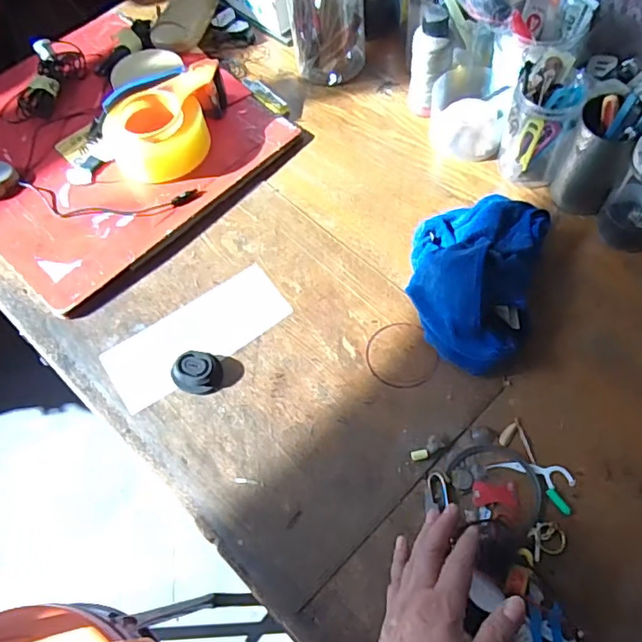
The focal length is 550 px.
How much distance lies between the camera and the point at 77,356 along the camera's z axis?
1.948ft

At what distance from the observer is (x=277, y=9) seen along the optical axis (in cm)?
80.5

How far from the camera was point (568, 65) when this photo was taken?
22.78 inches

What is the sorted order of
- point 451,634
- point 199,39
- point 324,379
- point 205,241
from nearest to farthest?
1. point 451,634
2. point 324,379
3. point 205,241
4. point 199,39

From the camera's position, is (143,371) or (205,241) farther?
(205,241)

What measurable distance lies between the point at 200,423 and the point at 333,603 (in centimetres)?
20.5

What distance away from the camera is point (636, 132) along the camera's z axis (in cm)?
53.2

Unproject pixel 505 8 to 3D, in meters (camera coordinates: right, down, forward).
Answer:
(0.201, -0.339, 0.600)

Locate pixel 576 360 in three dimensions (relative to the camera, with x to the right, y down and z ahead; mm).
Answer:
(253, 39, 546)

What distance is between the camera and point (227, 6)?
88.0 cm

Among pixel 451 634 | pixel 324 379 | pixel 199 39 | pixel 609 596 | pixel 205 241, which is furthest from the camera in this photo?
pixel 199 39

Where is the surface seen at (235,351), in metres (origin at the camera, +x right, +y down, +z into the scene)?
(-0.091, 0.033, 0.589)

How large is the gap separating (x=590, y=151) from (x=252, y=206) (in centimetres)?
38.0

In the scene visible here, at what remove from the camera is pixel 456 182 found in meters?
0.679

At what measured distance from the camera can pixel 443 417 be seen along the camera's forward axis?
1.757 feet

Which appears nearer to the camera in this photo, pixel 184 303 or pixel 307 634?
pixel 307 634

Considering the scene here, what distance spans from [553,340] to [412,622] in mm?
315

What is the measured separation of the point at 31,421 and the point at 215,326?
0.978 metres

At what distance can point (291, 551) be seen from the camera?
1.582 ft

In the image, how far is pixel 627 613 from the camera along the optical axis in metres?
0.426

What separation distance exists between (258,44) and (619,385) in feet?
2.238

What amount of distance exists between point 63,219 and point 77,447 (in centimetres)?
86.4

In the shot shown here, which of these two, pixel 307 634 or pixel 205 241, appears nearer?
pixel 307 634
